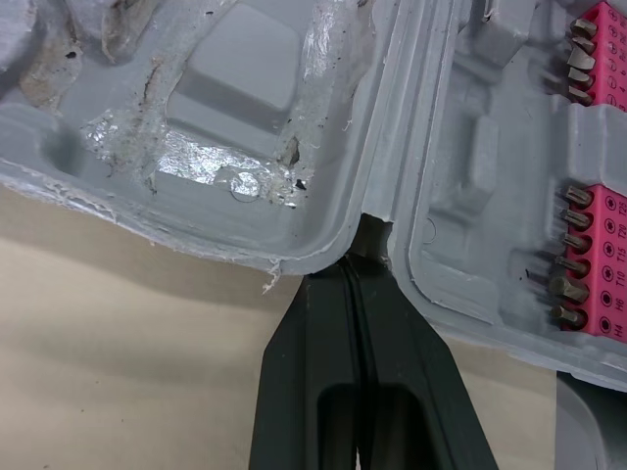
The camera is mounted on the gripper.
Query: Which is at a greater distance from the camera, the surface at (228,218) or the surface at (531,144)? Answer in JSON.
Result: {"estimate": "surface at (531,144)"}
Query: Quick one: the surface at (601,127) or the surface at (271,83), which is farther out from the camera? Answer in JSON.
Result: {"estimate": "surface at (601,127)"}
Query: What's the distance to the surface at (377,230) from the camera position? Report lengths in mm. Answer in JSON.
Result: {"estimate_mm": 89}
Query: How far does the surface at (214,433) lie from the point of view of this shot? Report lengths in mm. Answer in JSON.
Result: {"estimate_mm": 96}
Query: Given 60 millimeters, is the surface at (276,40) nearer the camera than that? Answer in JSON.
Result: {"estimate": false}
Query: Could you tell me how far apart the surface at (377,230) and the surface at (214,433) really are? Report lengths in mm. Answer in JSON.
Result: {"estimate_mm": 65}
